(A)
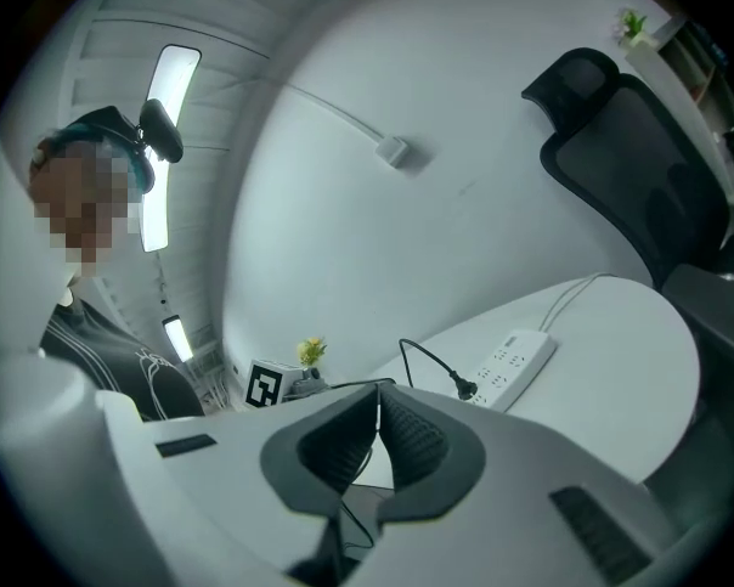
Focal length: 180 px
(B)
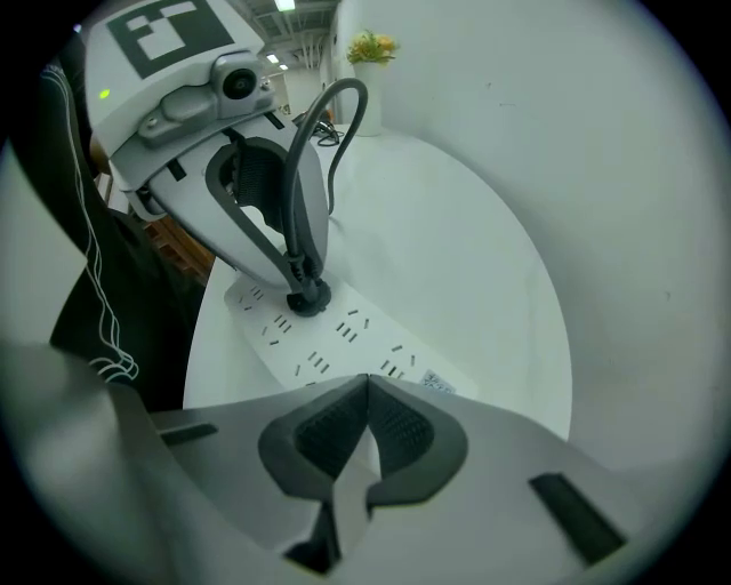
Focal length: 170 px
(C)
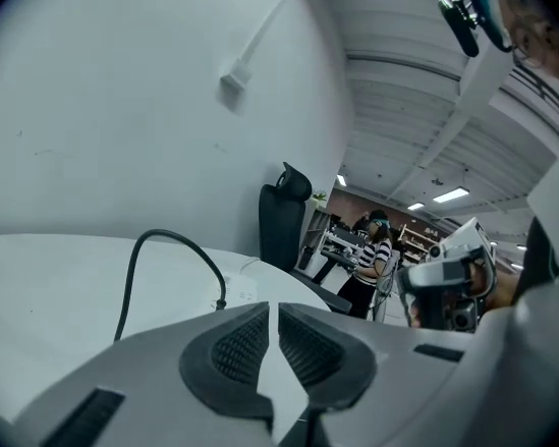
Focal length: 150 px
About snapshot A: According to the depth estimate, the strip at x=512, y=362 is 23.1 centimetres from the camera.
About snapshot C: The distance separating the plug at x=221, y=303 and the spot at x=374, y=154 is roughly 368.0 centimetres.
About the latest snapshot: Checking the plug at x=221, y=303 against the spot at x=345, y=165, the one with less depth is the plug at x=221, y=303.
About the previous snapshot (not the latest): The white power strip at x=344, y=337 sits 12.5 centimetres from the camera.
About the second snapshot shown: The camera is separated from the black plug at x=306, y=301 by 12.7 centimetres.
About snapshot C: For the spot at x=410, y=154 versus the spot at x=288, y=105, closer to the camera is the spot at x=288, y=105.
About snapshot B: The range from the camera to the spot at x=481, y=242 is 22.0 centimetres.
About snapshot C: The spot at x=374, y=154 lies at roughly 279.2 centimetres from the camera.
